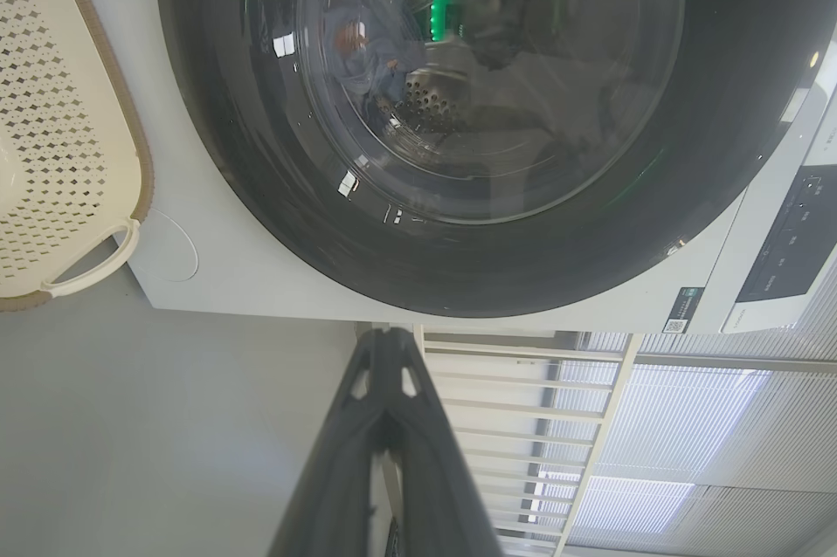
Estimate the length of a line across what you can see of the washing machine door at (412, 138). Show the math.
Actual size ≈ 44.0 cm
Edges: (201, 138), (777, 138)
Size in the image = 777 - 201 = 576 px
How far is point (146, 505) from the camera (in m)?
0.584
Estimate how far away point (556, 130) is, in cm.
37.7
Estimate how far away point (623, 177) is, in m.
0.354
